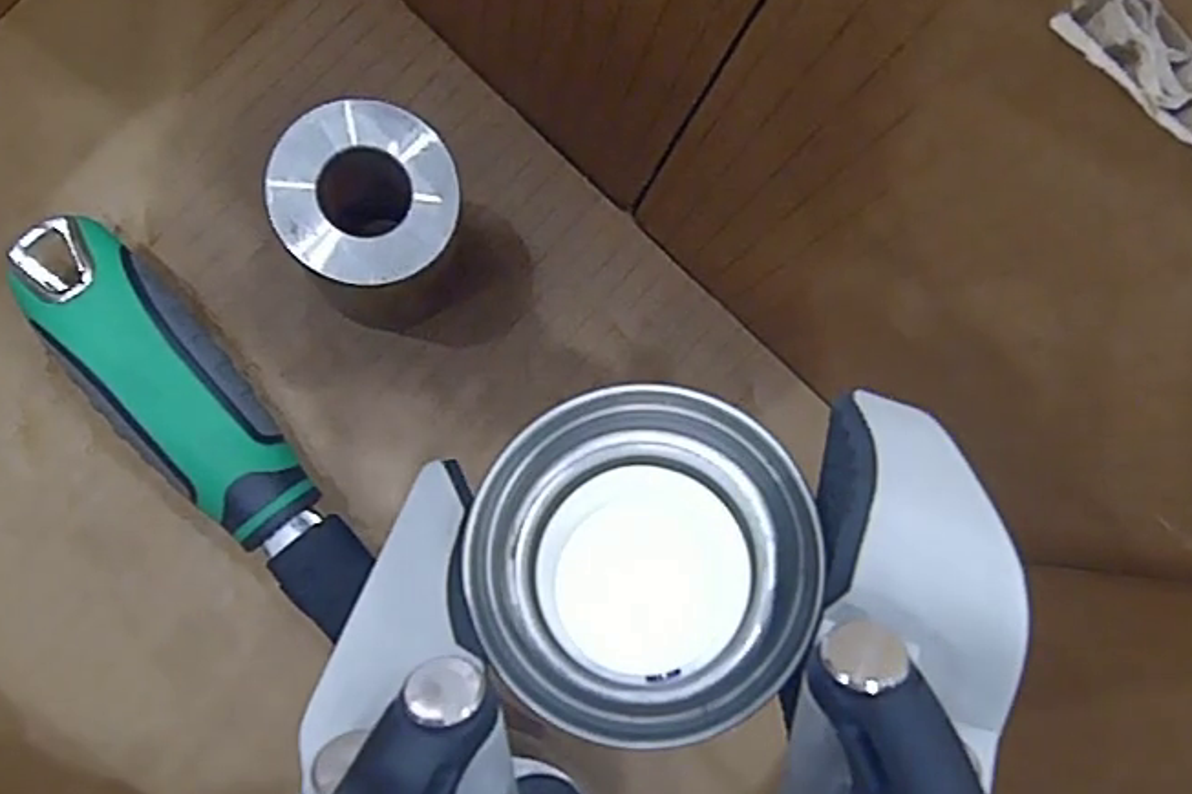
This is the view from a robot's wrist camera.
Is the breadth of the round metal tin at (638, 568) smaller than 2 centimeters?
nope

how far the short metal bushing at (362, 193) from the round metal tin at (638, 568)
Close to 13.3 centimeters.

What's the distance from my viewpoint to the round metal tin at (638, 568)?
Around 9.2 centimeters.

